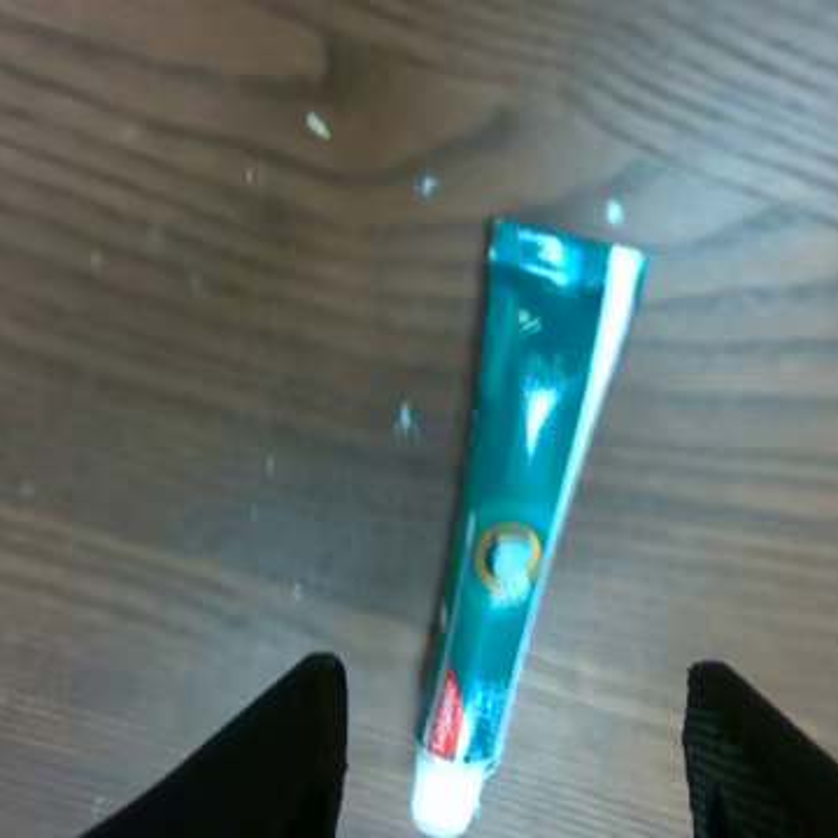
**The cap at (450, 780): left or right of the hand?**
left

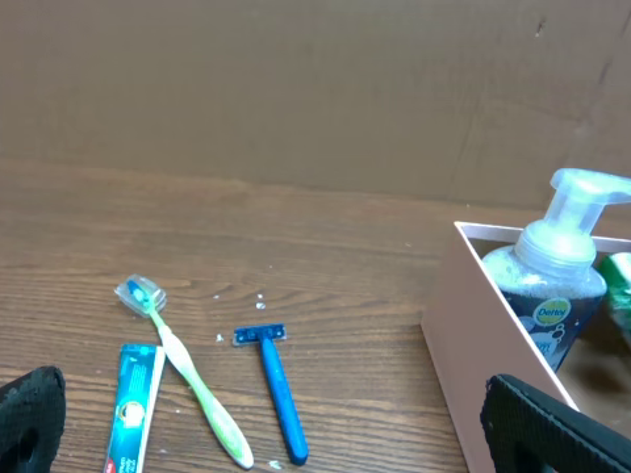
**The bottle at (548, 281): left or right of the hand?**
right

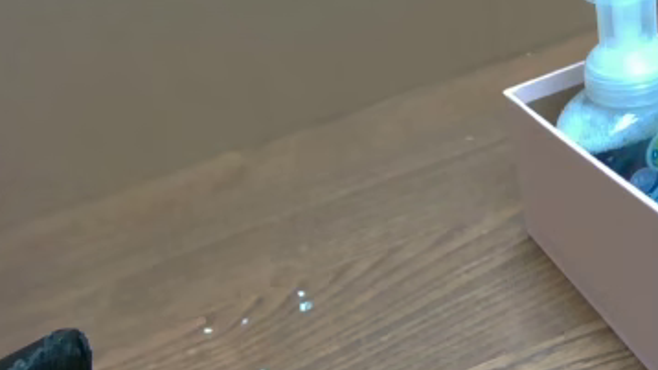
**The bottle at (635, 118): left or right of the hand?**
right

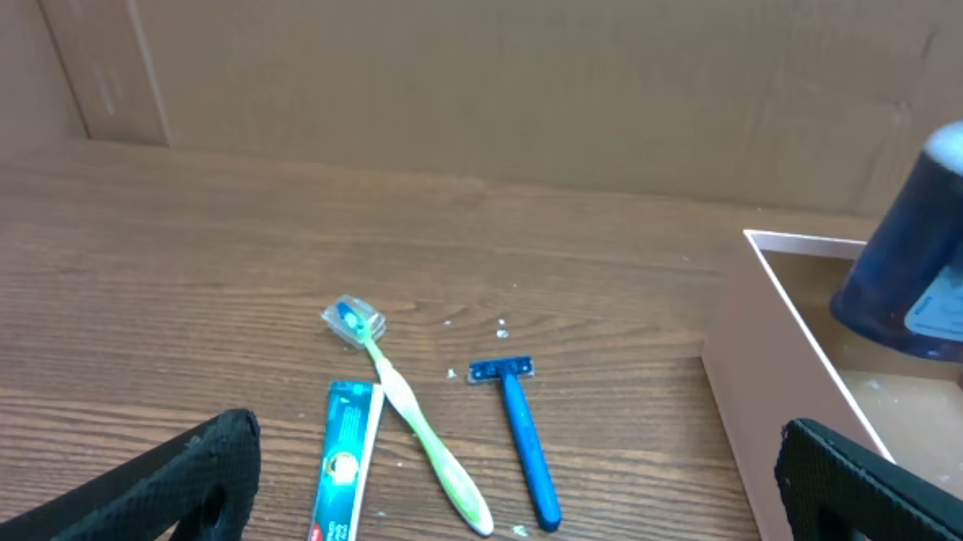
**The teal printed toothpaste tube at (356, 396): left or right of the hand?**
left

